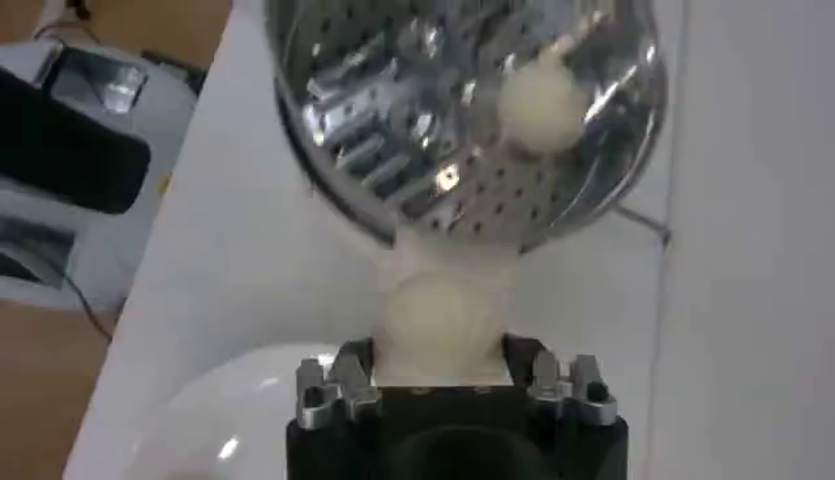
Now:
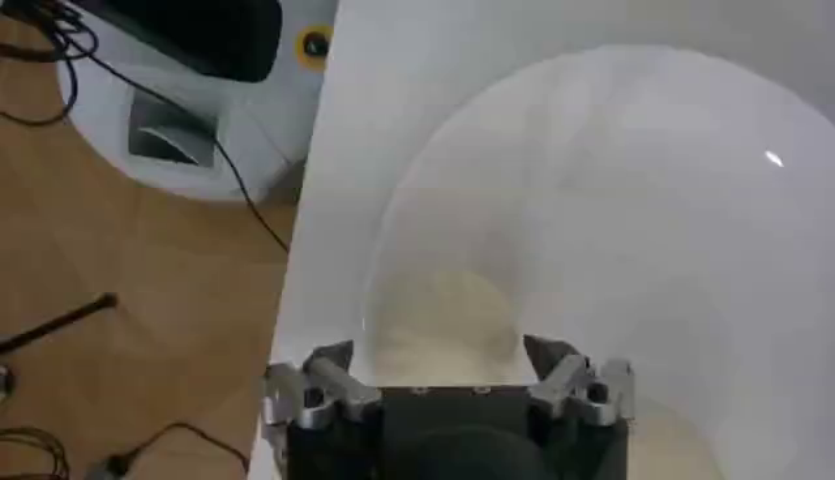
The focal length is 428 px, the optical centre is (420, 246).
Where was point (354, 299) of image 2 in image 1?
out of view
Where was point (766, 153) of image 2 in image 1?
hidden
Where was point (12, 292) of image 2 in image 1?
out of view
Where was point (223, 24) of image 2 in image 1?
[87, 170]
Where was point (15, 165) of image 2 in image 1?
out of view
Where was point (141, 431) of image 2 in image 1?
out of view
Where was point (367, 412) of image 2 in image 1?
on the gripper
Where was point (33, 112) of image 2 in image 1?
out of view
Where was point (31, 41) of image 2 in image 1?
out of view
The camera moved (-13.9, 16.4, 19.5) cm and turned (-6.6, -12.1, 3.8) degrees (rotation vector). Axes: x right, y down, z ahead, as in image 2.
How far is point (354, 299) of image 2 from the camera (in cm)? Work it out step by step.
In image 1: out of view, so can't triangulate
Depth ≈ 26.2 cm
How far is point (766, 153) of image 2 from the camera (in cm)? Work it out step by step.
In image 1: hidden, so can't triangulate
Depth ≈ 25.0 cm
